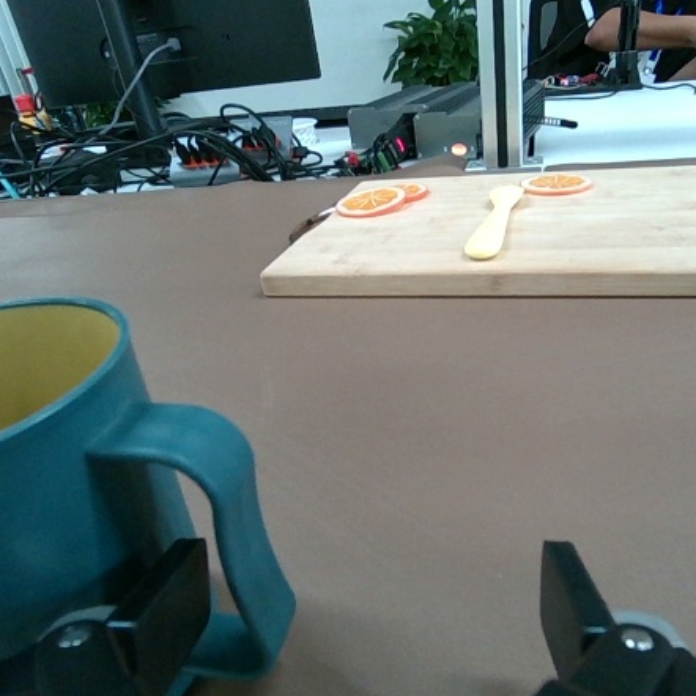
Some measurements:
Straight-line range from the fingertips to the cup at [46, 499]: 84mm.
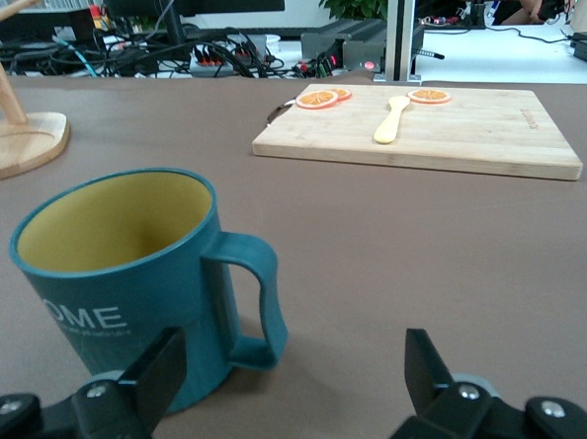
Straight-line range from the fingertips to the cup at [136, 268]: 73mm.
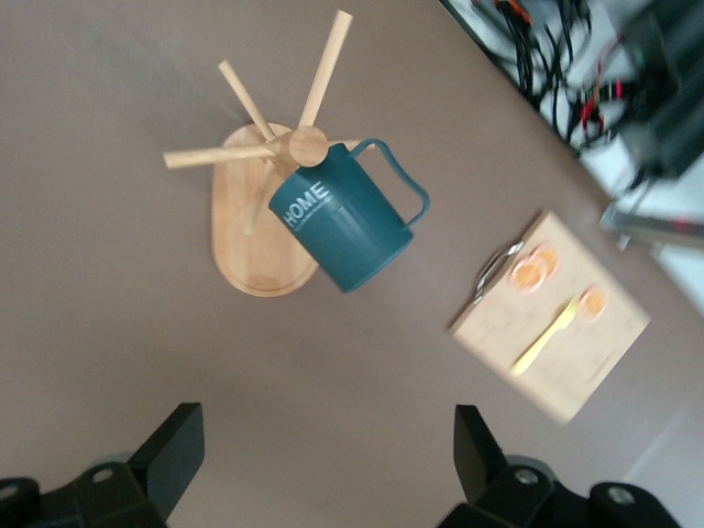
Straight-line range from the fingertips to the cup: 187mm.
